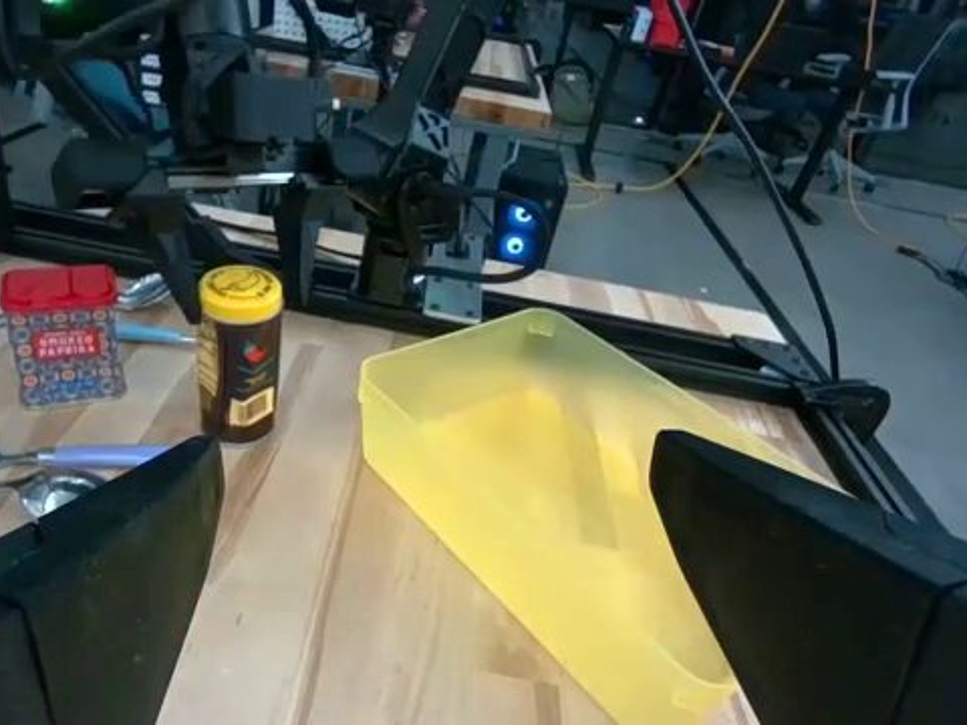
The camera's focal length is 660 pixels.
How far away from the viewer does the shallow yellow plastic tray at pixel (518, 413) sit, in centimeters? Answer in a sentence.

From the viewpoint of this photo, the shallow yellow plastic tray at pixel (518, 413) is 49.9 cm away.

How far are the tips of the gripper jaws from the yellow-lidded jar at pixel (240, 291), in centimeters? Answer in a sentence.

The distance separating the yellow-lidded jar at pixel (240, 291) from the fingertips is 28.5 cm.

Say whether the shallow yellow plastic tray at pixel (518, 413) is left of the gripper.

No.

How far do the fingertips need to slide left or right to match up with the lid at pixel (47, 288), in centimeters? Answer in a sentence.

Compared with the fingertips, the lid at pixel (47, 288) sits off to the side by 22.0 cm to the left.

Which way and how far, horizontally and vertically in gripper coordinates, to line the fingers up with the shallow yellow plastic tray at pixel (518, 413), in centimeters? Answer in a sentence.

The alignment correction needed for the shallow yellow plastic tray at pixel (518, 413) in the gripper's own frame is 8.4 cm to the right and 15.9 cm down.

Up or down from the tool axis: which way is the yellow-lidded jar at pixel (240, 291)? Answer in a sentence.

In the gripper's own frame, pointing straight at the yellow-lidded jar at pixel (240, 291) requires the gripper to move down.

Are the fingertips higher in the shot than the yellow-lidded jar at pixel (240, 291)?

No.

